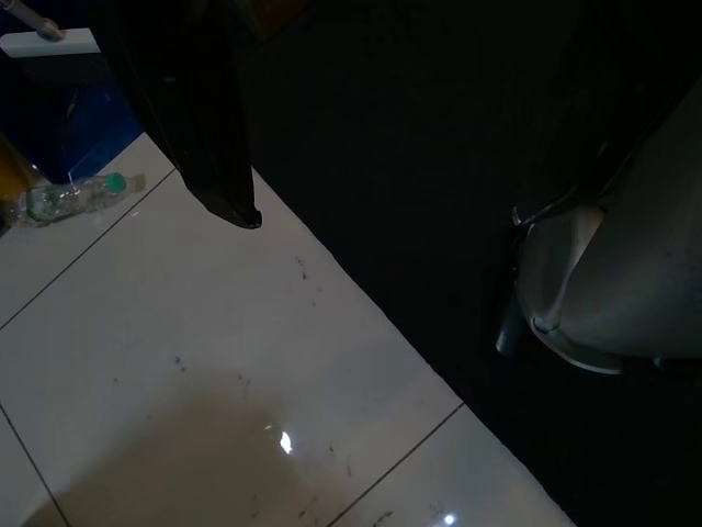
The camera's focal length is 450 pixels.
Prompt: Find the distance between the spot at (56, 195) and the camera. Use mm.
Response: 751 millimeters or so.

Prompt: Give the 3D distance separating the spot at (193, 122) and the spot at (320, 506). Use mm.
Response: I get 577 millimeters.

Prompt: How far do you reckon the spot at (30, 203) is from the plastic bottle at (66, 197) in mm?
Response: Close to 60 millimeters.

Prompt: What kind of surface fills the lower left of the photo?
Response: Glossy white tiled floor

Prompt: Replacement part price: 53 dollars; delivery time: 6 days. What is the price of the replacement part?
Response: The replacement part costs 53 dollars.

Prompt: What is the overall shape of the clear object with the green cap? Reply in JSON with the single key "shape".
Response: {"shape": "cylindrical"}

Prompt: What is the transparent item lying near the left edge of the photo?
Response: It is a plastic bottle.

